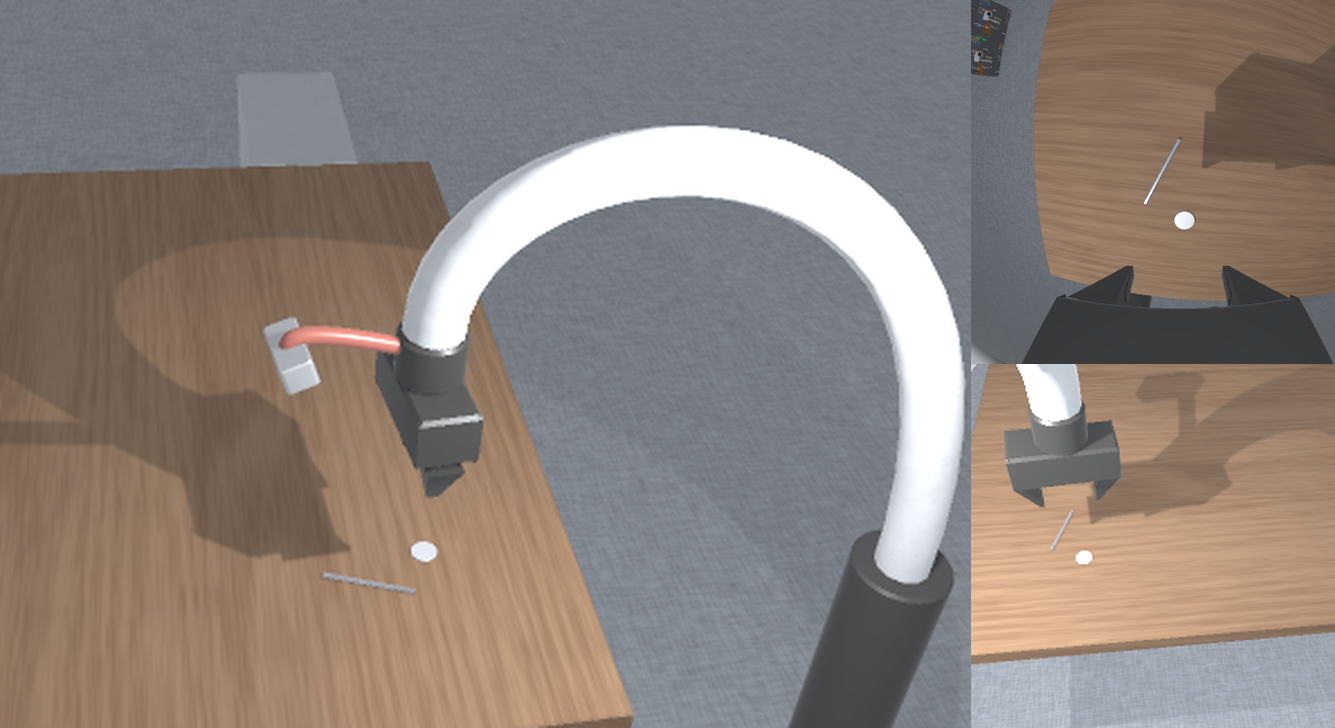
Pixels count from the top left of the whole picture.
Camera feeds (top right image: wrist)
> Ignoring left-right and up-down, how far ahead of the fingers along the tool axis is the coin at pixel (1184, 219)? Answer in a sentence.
Along the tool axis, the coin at pixel (1184, 219) sits beyond the tool tip by 10.2 cm.
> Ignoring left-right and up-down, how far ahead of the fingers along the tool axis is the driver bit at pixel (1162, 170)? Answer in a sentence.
Along the tool axis, the driver bit at pixel (1162, 170) sits beyond the tool tip by 10.2 cm.
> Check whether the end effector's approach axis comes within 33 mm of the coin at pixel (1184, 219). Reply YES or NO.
YES
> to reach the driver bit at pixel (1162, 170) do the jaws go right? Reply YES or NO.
NO
